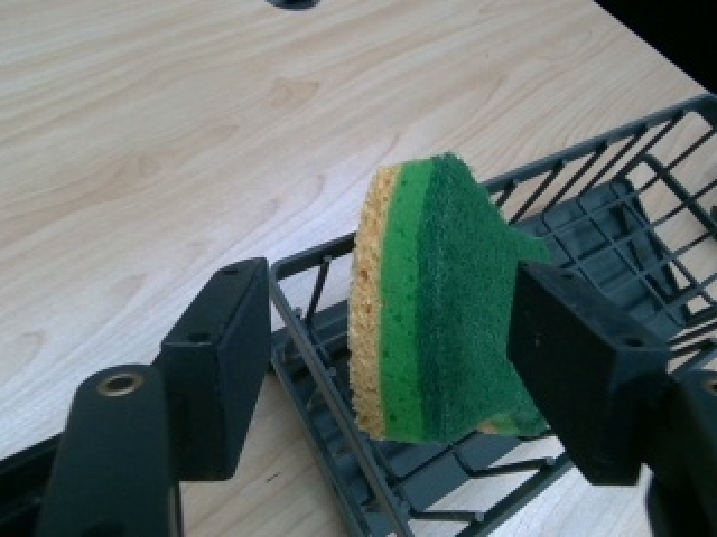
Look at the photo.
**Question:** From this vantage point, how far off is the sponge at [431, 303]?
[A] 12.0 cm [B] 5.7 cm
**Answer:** A

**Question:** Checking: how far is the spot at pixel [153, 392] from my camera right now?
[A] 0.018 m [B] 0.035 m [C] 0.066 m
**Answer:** C

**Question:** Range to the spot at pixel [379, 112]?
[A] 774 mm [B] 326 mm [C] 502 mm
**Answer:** B

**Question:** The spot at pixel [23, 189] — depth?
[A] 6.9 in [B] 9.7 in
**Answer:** B

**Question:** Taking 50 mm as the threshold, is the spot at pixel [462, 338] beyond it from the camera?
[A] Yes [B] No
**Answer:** A

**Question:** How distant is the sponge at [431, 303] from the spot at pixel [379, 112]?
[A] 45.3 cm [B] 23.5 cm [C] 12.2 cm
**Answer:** B

